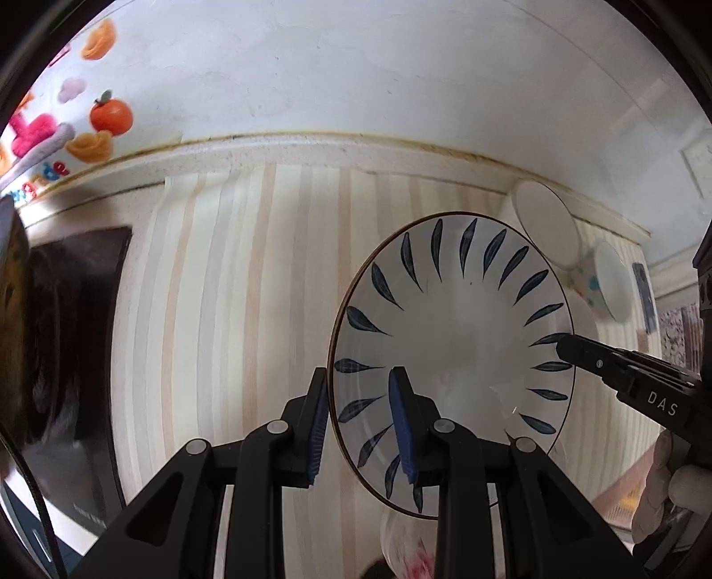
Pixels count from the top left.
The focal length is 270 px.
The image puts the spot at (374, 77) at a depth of 7.6 in.
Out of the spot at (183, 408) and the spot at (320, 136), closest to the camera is the spot at (183, 408).
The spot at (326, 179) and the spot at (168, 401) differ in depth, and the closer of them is the spot at (168, 401).
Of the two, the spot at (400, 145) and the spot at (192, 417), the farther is the spot at (400, 145).
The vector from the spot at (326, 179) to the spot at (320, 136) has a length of 2.1 in.
